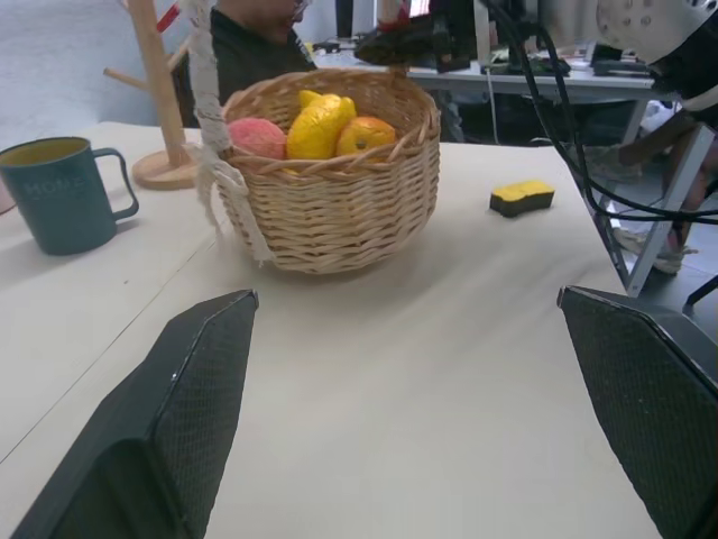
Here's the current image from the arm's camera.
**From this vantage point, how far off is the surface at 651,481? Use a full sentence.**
The estimated depth of the surface at 651,481 from the camera is 7.1 centimetres.

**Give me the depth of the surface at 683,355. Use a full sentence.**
Looking through the camera, the surface at 683,355 is about 6.6 centimetres away.

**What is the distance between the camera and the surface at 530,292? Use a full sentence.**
The surface at 530,292 has a depth from the camera of 36.9 centimetres.

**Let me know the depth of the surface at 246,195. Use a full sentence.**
The depth of the surface at 246,195 is 30.8 centimetres.

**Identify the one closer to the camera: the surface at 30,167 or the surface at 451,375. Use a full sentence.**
Comparing the surface at 30,167 with the surface at 451,375, the nearer to the camera is the surface at 451,375.

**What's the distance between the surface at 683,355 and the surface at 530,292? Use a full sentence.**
The surface at 683,355 and the surface at 530,292 are 31.8 centimetres apart.

